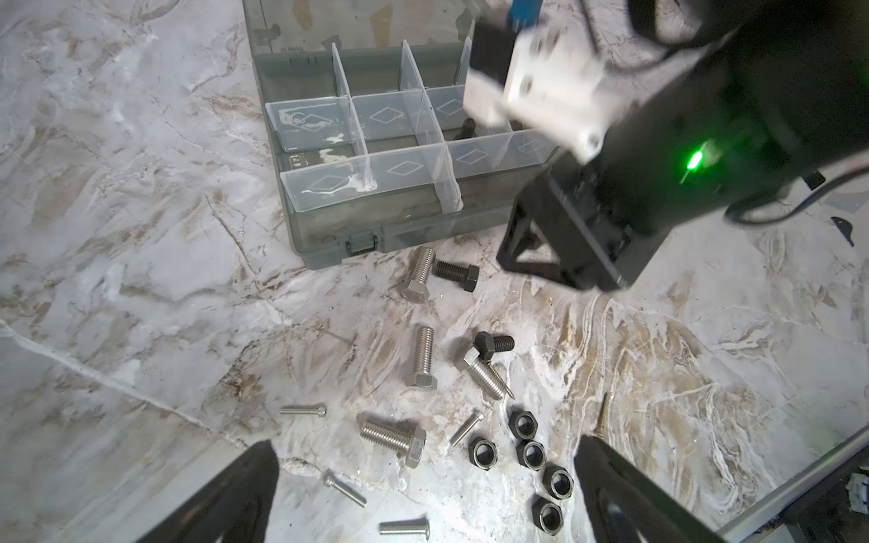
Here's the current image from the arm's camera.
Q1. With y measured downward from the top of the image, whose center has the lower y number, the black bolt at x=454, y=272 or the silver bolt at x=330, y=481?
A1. The black bolt.

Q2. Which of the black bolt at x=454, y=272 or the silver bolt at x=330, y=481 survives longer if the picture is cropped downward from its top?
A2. The silver bolt.

